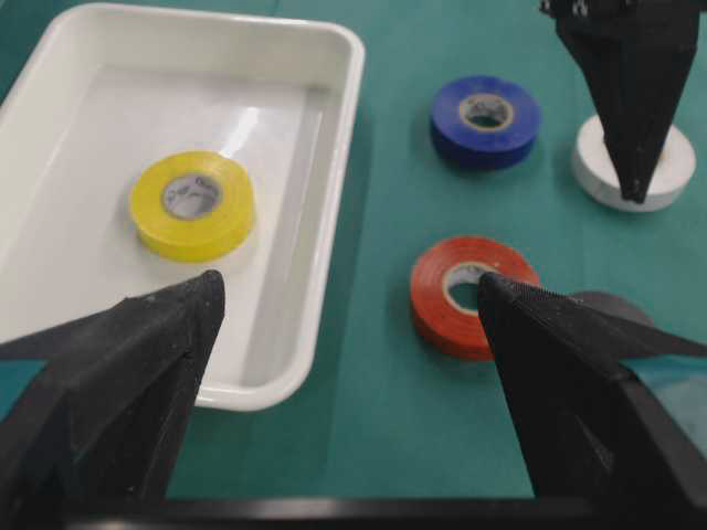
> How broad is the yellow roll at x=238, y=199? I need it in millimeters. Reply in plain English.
Edge to edge, the yellow roll at x=238, y=199 spans 73 mm.
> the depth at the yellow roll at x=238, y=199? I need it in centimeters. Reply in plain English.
Looking through the camera, the yellow roll at x=238, y=199 is about 42.7 cm away.
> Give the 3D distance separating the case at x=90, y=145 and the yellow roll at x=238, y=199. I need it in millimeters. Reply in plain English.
The case at x=90, y=145 and the yellow roll at x=238, y=199 are 132 mm apart.
